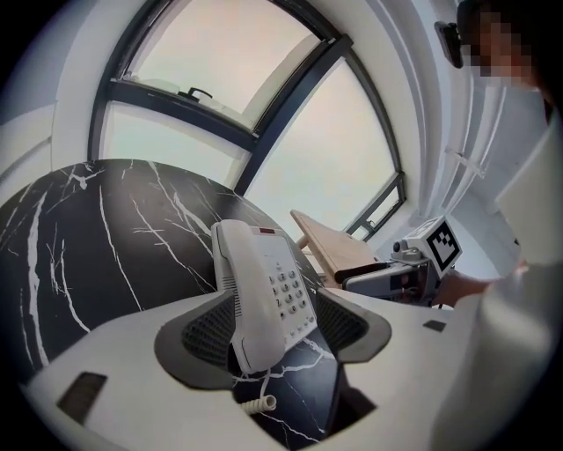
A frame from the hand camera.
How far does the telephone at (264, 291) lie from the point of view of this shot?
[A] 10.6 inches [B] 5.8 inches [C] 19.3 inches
[B] 5.8 inches

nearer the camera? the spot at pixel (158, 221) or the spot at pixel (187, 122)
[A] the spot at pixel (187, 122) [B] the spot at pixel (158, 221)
[B] the spot at pixel (158, 221)

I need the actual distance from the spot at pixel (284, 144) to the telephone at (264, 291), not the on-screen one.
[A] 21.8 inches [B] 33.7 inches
[B] 33.7 inches

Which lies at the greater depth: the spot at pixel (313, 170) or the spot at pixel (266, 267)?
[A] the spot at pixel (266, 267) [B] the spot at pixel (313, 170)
[B] the spot at pixel (313, 170)

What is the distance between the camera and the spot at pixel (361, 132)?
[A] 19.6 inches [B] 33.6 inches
[B] 33.6 inches

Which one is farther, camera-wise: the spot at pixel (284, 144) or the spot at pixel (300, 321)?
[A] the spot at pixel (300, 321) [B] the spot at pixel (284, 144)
[B] the spot at pixel (284, 144)

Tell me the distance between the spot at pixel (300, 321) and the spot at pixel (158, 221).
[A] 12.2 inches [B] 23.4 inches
[A] 12.2 inches

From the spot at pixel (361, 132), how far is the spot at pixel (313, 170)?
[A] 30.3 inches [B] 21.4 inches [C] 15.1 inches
[B] 21.4 inches

